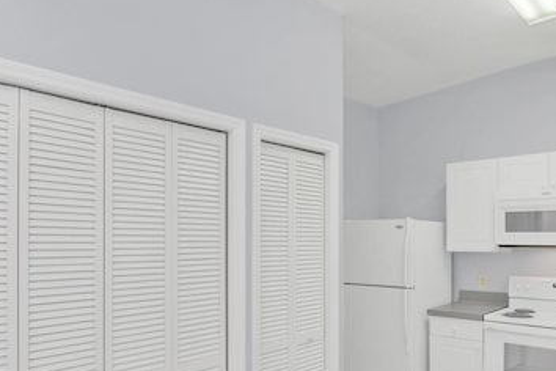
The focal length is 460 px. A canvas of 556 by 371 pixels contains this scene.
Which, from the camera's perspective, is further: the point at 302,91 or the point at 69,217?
the point at 302,91

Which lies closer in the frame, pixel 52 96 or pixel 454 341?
pixel 52 96

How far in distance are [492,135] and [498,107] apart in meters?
0.25

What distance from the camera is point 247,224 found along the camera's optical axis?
2437mm

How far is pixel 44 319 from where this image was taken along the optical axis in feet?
5.88

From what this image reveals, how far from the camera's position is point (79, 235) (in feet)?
6.29

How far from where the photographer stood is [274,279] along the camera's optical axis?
102 inches

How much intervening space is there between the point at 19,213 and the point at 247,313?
3.66 ft

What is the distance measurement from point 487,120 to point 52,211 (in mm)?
3532

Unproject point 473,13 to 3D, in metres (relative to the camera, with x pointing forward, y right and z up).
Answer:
(2.95, 1.27, 1.09)

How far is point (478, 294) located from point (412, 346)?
2.77 ft

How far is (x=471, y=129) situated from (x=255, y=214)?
8.59ft

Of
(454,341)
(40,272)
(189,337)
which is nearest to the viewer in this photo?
(40,272)

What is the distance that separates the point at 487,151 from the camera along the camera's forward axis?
398 cm

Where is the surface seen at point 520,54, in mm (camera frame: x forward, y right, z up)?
(3550, 1925, 1031)

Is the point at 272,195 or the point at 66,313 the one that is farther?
the point at 272,195

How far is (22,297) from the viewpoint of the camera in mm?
1748

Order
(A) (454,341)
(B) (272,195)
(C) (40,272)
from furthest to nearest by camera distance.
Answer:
(A) (454,341) > (B) (272,195) > (C) (40,272)

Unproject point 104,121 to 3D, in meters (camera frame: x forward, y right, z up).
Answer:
(2.04, -0.69, 0.25)

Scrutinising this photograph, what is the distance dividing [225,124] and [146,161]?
17.2 inches

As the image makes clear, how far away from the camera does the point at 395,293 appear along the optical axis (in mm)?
3637

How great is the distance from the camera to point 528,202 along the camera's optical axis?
3.25 m

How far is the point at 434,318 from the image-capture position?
3.52 m
